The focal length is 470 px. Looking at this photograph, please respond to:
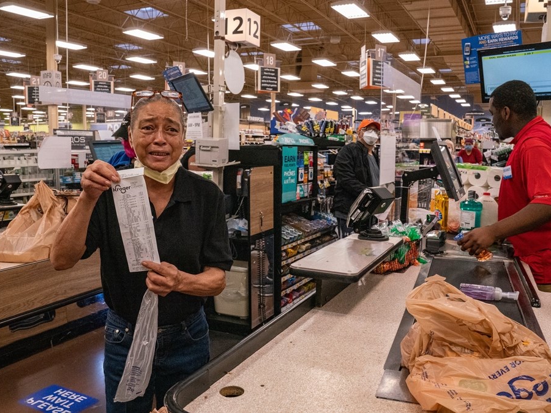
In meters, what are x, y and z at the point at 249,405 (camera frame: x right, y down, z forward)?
(-0.07, 0.53, 1.26)

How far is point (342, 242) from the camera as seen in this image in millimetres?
2616

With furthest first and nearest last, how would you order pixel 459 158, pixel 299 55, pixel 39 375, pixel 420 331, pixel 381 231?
pixel 299 55
pixel 459 158
pixel 39 375
pixel 381 231
pixel 420 331

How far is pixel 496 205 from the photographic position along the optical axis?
10.2ft

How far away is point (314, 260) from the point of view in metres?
2.22

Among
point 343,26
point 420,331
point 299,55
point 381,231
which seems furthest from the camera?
point 299,55

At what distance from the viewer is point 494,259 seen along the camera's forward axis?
102 inches

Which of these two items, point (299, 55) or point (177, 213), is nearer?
point (177, 213)

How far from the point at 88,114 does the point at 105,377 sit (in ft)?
55.4

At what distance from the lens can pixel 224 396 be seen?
1310 millimetres

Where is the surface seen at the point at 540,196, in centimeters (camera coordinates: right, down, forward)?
(113, -4, 199)

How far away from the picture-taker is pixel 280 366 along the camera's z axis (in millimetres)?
1496

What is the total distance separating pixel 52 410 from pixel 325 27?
15.2m

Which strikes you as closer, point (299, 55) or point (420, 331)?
point (420, 331)

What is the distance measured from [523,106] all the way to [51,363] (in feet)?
12.4

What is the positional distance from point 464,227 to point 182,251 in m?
2.16

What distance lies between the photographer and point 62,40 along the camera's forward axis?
1442 cm

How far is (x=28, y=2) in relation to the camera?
1306cm

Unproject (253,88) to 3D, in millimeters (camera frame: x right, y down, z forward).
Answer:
(-1332, -7062, 28150)

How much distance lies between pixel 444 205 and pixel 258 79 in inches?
455

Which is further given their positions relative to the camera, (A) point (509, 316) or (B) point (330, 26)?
(B) point (330, 26)

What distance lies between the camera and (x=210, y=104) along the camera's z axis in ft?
12.2

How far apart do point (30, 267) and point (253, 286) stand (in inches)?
77.0
